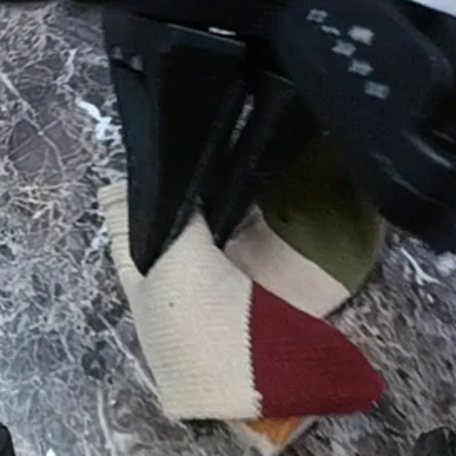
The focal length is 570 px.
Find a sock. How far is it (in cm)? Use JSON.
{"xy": [233, 353], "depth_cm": 13.8}
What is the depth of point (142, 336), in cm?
15.8
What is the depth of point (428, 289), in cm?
19.3
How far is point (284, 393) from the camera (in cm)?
13.1
